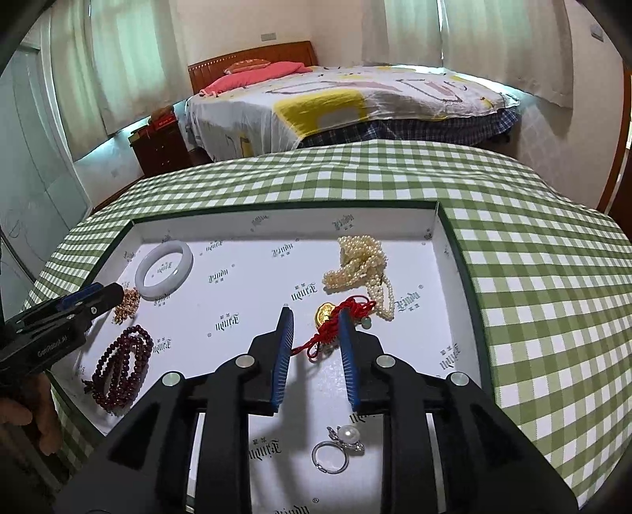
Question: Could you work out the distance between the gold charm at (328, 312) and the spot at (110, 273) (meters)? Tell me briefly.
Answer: approx 0.247 metres

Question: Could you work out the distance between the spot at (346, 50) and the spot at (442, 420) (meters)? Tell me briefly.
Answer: approx 2.652 metres

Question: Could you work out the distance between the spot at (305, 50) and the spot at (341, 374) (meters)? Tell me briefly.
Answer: approx 2.995 metres

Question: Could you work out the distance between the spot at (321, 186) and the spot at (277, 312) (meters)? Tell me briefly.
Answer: approx 0.156 metres

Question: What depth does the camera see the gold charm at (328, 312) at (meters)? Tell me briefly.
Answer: About 0.154 metres from the camera.

